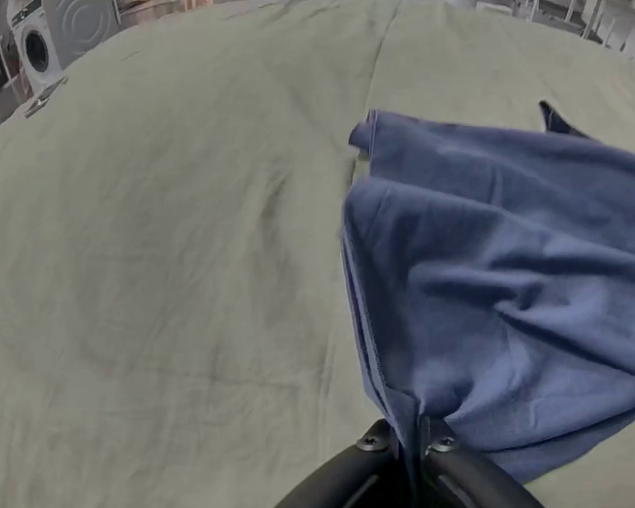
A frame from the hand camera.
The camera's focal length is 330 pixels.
Q: Which is nearest the camera out of pixel (462, 479) and pixel (614, 326)?
[a] pixel (614, 326) [b] pixel (462, 479)
A: b
Q: Which is nearest the camera out of pixel (495, 155) and pixel (256, 142)?
[a] pixel (495, 155) [b] pixel (256, 142)
A: a
Q: Which is nearest the camera out of pixel (517, 246) and pixel (316, 242)?
[a] pixel (517, 246) [b] pixel (316, 242)
A: a
